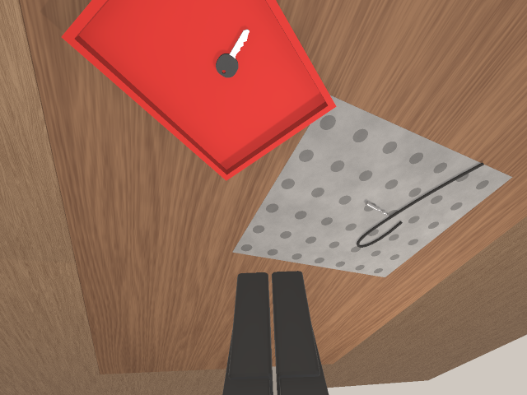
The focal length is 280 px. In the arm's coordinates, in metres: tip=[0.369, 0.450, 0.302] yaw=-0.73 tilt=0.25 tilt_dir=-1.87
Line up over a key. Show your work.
Key: pixel (230, 59)
Where the gripper would land: (232, 48)
Offset right in the image ≈ -0.003 m
Offset up in the image ≈ -0.010 m
Image right, in the arm's axes = (cos(yaw), sin(yaw)) = (cos(-0.73), sin(-0.73)) = (0.745, -0.667)
Image up, in the arm's axes = (-sin(yaw), cos(yaw)) = (0.667, 0.745)
Move = offset right · image right + offset up · image up = -0.003 · (0.745, -0.667) + (-0.010) · (0.667, 0.745) = (-0.009, -0.005) m
Target = tip + move = (0.369, 0.450) + (-0.009, -0.005) = (0.360, 0.445) m
Length of the move = √((-0.009)² + (-0.005)²) = 0.010 m
Lined up before the move (within 0.02 m)? 0.010 < 0.02, so yes
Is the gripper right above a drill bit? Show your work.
Drill bit: pixel (376, 208)
Where the gripper would land: (232, 48)
Offset right in the image ≈ 0.221 m
Offset up in the image ≈ -0.272 m
Image right, in the arm's axes = (cos(yaw), sin(yaw)) = (cos(-0.73), sin(-0.73)) = (0.745, -0.667)
Image up, in the arm's axes = (-sin(yaw), cos(yaw)) = (0.667, 0.745)
Move = offset right · image right + offset up · image up = 0.221 · (0.745, -0.667) + (-0.272) · (0.667, 0.745) = (-0.017, -0.350) m
Target = tip + move = (0.369, 0.450) + (-0.017, -0.350) = (0.352, 0.100) m
Length of the move = √((-0.017)² + (-0.350)²) = 0.350 m
Lined up (within 0.02 m)? 0.350 ≥ 0.02, so no
